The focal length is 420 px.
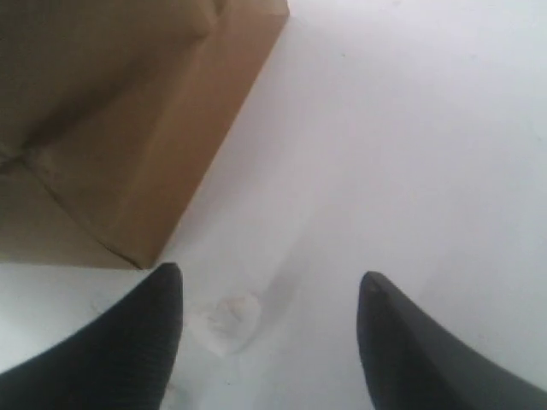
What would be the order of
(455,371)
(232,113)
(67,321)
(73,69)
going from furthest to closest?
(232,113) > (67,321) > (73,69) > (455,371)

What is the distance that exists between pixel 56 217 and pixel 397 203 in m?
0.123

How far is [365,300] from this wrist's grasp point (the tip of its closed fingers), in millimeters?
27

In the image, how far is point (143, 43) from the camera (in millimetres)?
117

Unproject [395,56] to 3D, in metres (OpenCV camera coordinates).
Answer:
(0.059, -0.063, 0.203)

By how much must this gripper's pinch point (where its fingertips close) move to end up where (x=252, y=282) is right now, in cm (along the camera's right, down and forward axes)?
(-0.7, 0.5, 4.1)

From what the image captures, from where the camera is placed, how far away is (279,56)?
0.207 metres

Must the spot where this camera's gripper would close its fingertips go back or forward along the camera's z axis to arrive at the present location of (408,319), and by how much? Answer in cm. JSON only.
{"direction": "back", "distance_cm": 2.9}

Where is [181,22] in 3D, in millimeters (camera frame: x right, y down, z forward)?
(-27, -49, 127)

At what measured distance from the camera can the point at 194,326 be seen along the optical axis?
156mm

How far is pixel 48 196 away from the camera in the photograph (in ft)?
0.372

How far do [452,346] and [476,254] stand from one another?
0.297ft

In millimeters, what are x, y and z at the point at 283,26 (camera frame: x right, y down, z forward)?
(5, -81, 213)

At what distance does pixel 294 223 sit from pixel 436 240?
0.055m

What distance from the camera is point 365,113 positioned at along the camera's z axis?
0.626 feet

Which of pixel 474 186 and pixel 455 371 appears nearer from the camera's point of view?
pixel 455 371

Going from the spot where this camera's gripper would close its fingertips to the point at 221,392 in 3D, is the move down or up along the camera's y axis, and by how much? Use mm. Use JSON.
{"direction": "down", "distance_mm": 39}

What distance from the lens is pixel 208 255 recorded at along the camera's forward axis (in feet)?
0.548

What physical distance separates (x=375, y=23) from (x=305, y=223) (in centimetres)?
11.2

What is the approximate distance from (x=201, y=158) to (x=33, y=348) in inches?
3.69

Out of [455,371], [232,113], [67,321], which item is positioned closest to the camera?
[455,371]

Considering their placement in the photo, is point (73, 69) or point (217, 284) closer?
point (73, 69)

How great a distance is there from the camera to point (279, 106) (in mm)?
195

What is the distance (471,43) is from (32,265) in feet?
0.714

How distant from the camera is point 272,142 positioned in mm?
187

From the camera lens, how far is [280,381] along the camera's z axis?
147 millimetres

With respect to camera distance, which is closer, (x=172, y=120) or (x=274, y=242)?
(x=172, y=120)
